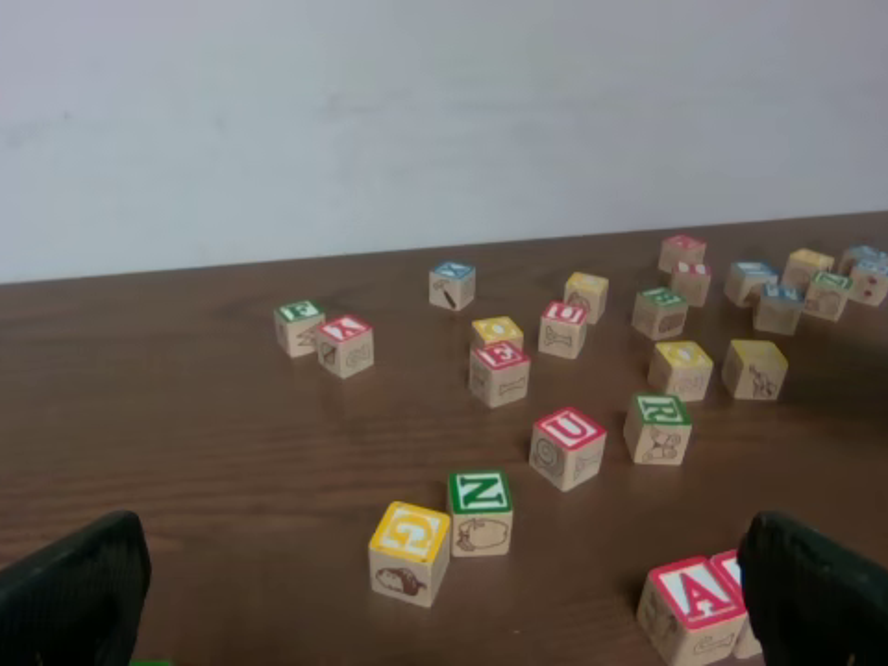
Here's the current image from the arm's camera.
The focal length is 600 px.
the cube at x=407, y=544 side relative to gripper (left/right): Left.
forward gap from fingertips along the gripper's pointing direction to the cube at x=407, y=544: 12.7 centimeters.
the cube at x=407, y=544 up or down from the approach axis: Down.
